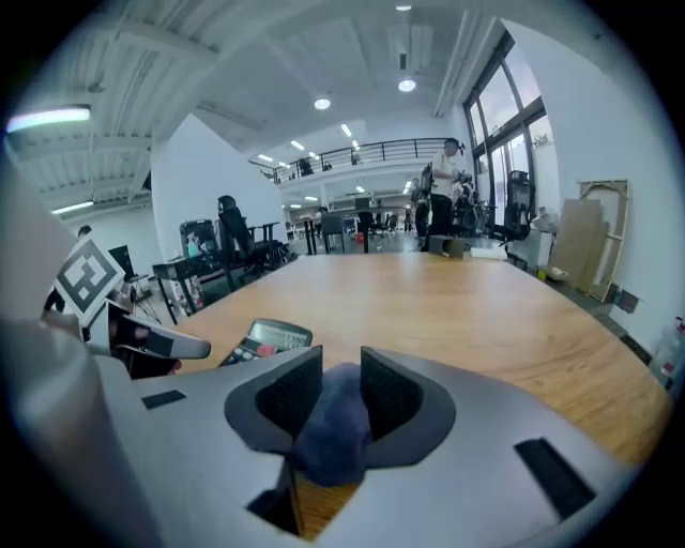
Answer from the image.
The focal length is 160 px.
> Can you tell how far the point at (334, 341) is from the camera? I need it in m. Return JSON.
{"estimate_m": 0.253}
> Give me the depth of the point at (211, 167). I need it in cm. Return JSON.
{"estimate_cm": 244.7}
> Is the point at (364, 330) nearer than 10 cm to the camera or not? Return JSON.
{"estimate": false}
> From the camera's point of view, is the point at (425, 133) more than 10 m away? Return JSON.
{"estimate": false}
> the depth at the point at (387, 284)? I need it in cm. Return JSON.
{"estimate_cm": 45.0}
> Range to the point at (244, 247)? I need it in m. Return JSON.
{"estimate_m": 1.776}
